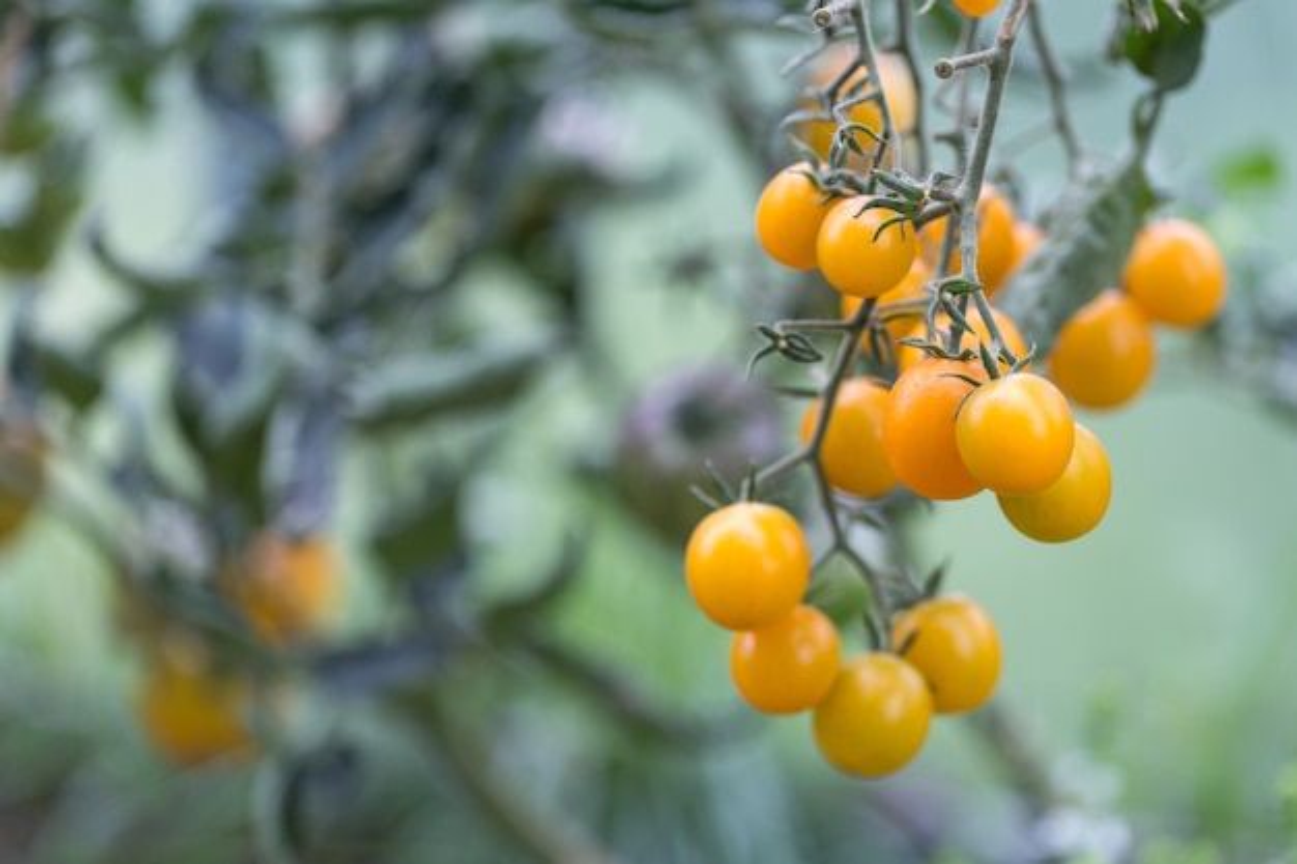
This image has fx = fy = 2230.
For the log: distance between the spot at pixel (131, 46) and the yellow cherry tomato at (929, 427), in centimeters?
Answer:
38.2 centimeters
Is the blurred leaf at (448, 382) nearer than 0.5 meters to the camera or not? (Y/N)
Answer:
N
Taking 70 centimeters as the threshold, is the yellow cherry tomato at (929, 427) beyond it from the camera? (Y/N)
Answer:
N
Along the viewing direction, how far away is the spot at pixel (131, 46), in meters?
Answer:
0.676 meters
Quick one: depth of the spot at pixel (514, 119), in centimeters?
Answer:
71.7 centimeters
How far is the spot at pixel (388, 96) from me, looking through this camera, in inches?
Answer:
28.1 inches
